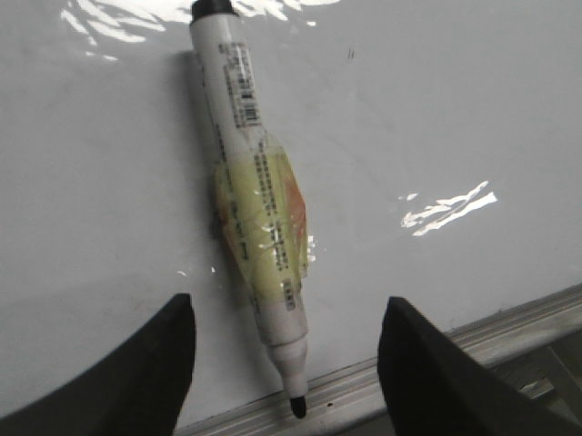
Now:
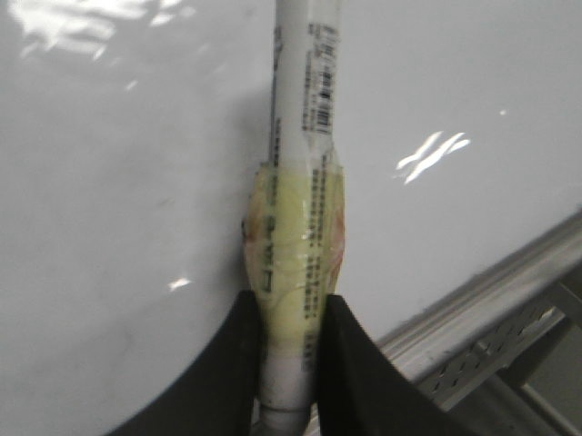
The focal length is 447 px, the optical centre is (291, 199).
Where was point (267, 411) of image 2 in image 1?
moved
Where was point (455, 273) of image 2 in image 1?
[485, 306]
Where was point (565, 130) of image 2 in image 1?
out of view
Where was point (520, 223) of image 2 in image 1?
[546, 277]
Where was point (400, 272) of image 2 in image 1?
[441, 293]
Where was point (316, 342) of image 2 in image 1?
on the gripper
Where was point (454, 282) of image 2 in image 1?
[483, 313]
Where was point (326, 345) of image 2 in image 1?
on the gripper
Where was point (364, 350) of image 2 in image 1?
on the gripper
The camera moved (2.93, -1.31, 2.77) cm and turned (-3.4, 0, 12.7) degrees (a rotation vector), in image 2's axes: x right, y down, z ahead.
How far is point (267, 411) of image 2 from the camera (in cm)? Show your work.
In image 1: it moved, so can't triangulate
Depth: about 10.2 cm
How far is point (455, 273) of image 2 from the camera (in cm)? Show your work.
In image 1: (485, 306)
Lens distortion: small
Corrected for the turn = (485, 306) rotated by (3.4, 0, -12.7) degrees = (499, 234)
Disparity in x = 499 - 455 = 44 px
Pixels from centre = 499 - 291 = 208 px
Depth = (focal length * move right - pixels from centre * move ahead) / disparity = (447 * 2.93 - 208 * 2.77) / 44 = (1309.71 - 576.16) / 44 = 733.55 / 44 = 16.7 cm
